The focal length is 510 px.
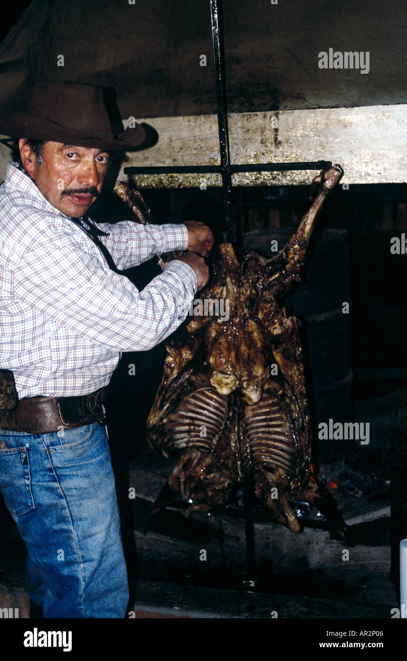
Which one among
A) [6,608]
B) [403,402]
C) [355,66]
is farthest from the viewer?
[403,402]

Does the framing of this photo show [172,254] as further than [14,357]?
Yes

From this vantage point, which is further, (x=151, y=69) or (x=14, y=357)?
(x=151, y=69)

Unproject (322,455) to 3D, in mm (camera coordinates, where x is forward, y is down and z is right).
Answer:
(3922, 950, 908)

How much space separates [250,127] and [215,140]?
20cm

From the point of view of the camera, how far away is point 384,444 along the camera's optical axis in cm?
441

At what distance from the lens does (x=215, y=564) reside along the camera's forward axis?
3.58 m

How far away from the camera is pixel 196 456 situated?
9.83 ft

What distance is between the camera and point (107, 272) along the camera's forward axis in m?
2.16

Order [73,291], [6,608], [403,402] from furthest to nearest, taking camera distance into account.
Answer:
[403,402] > [6,608] > [73,291]

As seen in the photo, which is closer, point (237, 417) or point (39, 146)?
point (39, 146)

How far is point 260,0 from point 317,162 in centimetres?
110

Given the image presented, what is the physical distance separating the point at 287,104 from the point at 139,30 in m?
1.08

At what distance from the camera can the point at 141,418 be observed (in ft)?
16.6

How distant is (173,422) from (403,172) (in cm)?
180

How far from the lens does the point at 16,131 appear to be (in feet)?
7.36

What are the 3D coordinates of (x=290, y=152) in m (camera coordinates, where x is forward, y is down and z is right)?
(2.69, -0.93, 0.45)

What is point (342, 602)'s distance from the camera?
3.01 metres

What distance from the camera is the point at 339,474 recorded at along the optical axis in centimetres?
396

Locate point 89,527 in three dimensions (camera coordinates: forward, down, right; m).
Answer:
(2.39, 0.91, -0.53)

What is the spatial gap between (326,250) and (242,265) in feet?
3.61

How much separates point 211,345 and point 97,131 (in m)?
1.23

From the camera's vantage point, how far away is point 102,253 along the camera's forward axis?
2283 millimetres
